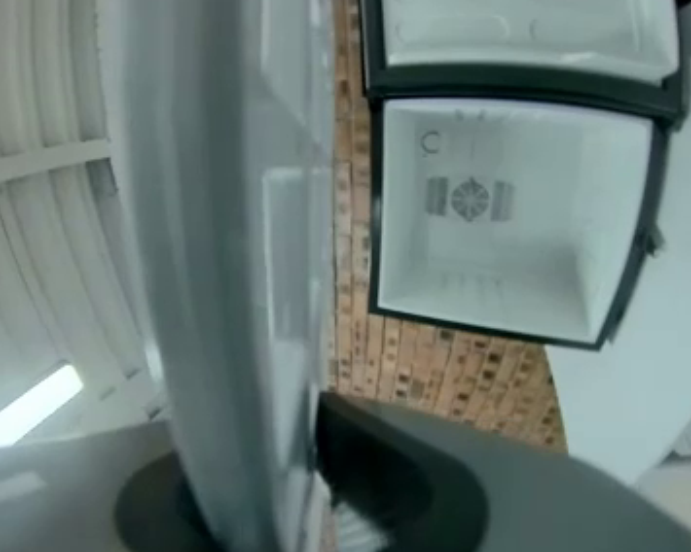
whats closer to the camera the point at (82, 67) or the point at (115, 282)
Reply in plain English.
I'd say the point at (82, 67).
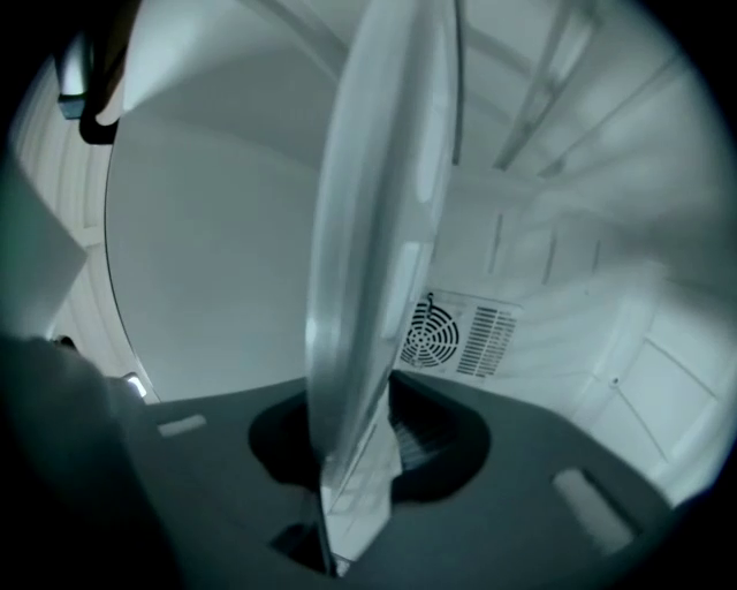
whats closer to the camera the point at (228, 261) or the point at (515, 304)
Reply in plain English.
I'd say the point at (228, 261).
